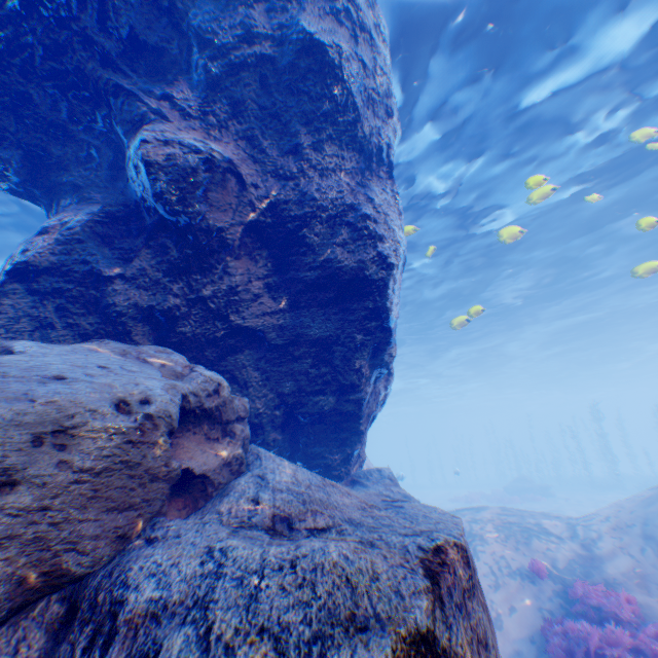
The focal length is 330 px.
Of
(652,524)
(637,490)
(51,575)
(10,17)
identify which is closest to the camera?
(51,575)

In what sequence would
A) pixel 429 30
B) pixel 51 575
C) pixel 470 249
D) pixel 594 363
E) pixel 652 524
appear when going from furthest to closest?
pixel 594 363 > pixel 470 249 > pixel 652 524 > pixel 429 30 > pixel 51 575

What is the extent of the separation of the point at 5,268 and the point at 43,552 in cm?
439

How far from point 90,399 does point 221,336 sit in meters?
2.53

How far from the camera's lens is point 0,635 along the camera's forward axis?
6.02 ft

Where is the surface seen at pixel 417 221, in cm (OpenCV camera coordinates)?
(360, -435, 1333)

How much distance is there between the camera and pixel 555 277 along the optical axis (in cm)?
1853

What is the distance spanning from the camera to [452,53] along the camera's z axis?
7875mm

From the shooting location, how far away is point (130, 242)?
4637 mm

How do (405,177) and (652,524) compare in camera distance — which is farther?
(405,177)

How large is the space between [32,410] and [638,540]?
1201 cm

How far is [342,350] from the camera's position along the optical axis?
5742mm

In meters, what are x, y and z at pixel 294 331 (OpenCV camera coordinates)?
(-0.58, 0.04, 5.56)

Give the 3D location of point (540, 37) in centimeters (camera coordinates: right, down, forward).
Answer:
(494, -682, 770)

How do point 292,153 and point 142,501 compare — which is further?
point 292,153

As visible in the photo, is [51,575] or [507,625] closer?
[51,575]

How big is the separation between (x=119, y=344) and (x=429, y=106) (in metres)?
9.61

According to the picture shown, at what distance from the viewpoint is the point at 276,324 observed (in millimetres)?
5438

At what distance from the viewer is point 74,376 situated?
2814mm

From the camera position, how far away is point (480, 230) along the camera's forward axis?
14188 millimetres

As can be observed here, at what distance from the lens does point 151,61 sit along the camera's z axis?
15.3 ft

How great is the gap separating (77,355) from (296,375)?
3158mm

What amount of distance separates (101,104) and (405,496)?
24.4 ft
